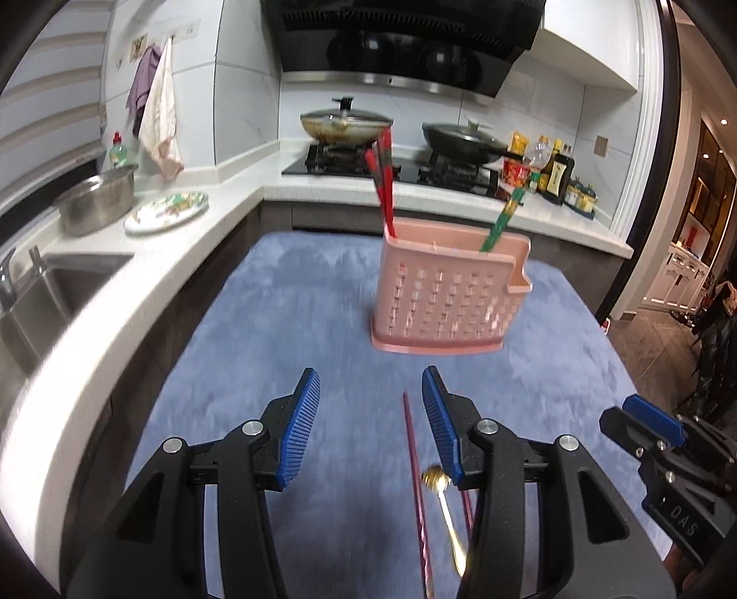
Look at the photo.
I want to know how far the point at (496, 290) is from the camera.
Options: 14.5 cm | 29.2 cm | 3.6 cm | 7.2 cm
29.2 cm
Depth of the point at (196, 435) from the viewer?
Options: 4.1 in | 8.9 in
8.9 in
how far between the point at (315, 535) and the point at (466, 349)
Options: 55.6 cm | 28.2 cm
28.2 cm
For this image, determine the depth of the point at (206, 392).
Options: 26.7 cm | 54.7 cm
26.7 cm
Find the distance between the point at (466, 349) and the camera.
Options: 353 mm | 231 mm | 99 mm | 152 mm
353 mm
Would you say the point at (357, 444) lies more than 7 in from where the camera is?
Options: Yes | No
Yes
